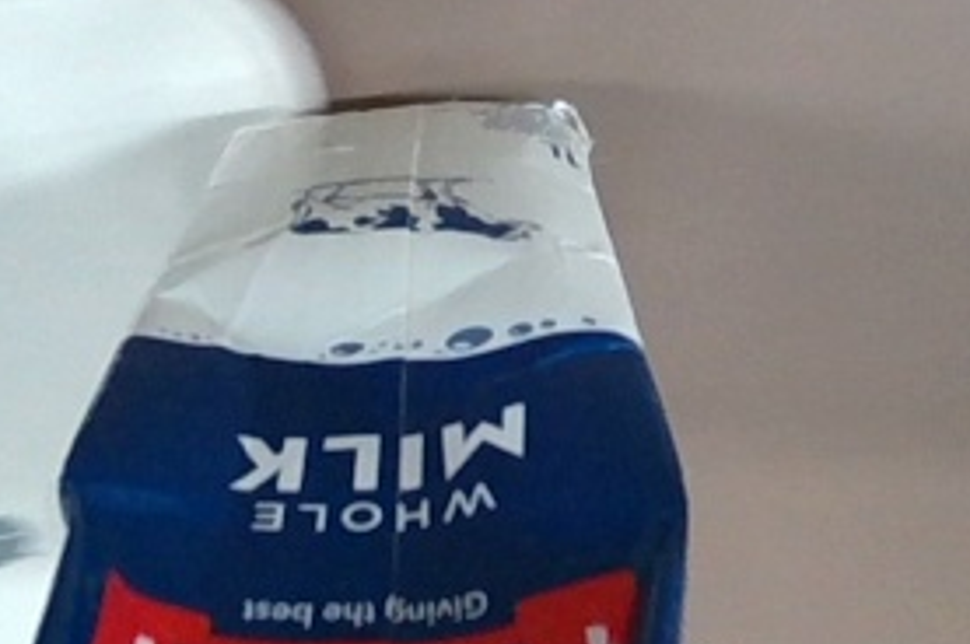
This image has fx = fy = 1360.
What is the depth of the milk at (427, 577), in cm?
13.4
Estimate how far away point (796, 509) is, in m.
0.345
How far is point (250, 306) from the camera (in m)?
0.173
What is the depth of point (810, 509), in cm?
34.6
